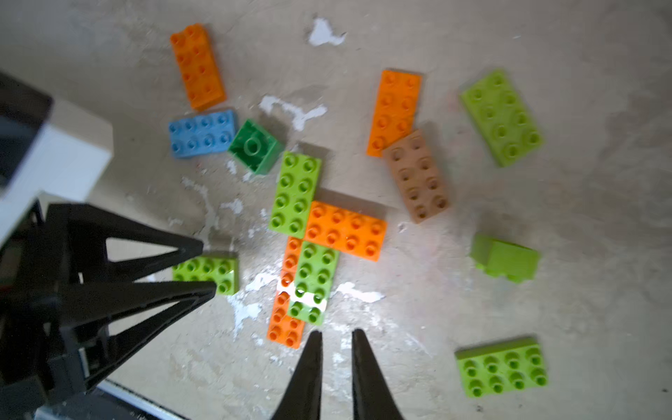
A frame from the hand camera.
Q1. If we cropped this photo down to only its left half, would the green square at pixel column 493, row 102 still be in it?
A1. No.

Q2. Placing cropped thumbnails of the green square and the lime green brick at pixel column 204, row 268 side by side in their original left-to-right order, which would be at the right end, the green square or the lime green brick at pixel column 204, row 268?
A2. The green square.

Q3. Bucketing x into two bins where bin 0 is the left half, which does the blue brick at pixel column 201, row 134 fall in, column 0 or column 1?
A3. Column 0.

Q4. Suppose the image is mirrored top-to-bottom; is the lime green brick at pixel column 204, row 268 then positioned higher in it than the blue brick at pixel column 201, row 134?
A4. Yes.

